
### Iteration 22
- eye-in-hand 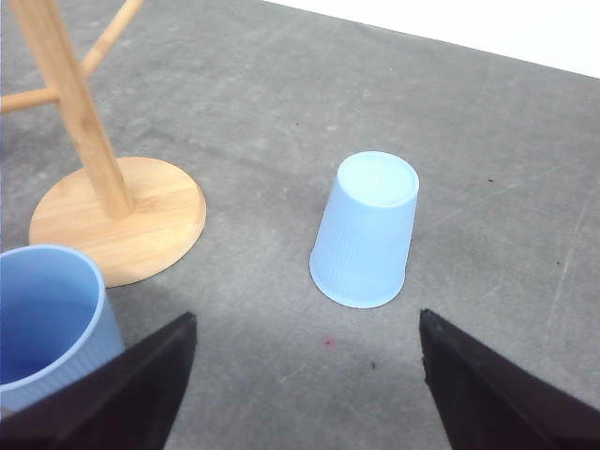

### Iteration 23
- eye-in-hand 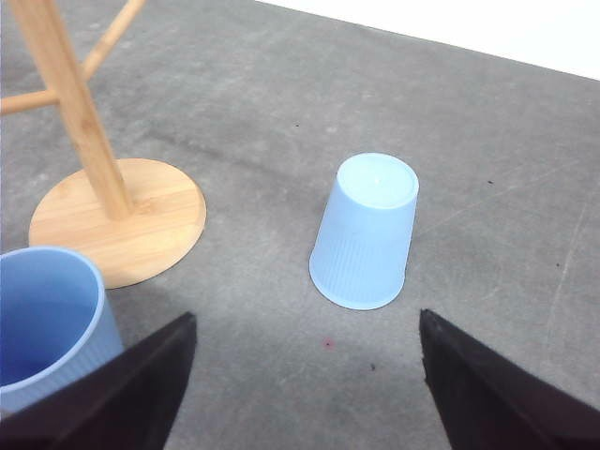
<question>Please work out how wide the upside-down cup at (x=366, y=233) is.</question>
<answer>6.8 centimeters</answer>
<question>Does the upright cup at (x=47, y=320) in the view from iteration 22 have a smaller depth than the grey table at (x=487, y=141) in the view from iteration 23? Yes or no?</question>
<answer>Yes</answer>
